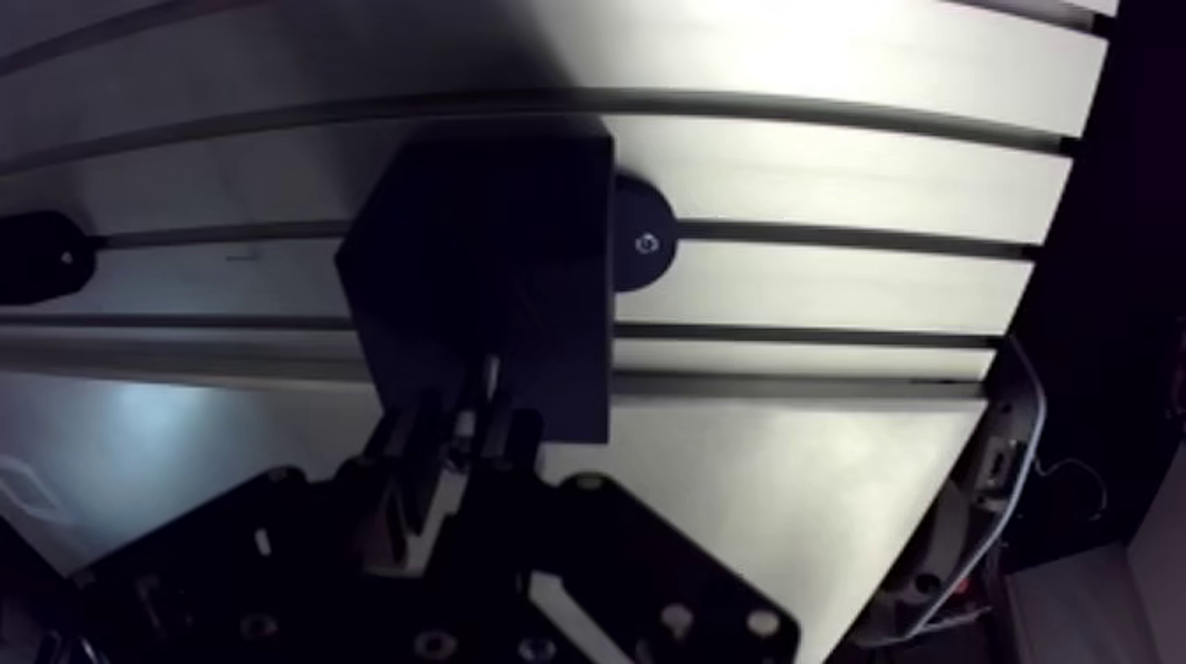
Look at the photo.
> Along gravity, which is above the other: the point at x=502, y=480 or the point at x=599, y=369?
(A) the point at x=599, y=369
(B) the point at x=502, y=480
B
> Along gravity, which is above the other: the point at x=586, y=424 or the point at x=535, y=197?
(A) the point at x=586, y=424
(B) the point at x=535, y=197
A
